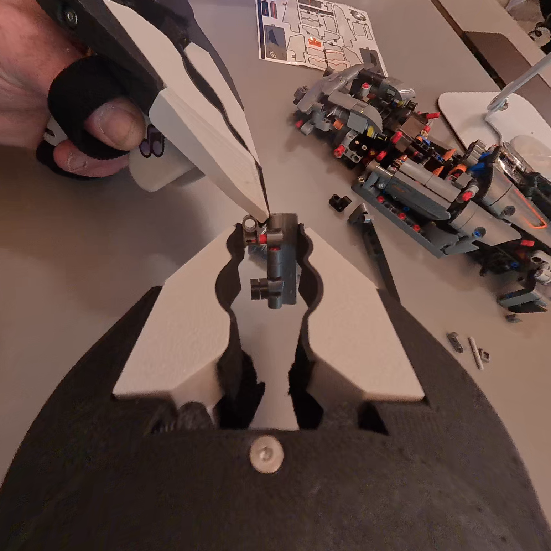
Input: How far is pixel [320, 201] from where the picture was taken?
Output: 24.9 centimeters
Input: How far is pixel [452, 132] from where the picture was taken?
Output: 33.0 centimeters
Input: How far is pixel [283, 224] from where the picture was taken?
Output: 13.6 centimeters
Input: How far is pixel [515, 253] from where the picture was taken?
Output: 24.6 centimeters
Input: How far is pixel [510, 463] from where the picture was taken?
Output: 5.6 centimeters
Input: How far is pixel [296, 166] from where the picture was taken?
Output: 25.7 centimeters
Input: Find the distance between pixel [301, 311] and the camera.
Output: 21.1 centimeters
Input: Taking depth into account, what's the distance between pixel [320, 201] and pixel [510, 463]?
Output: 21.8 centimeters
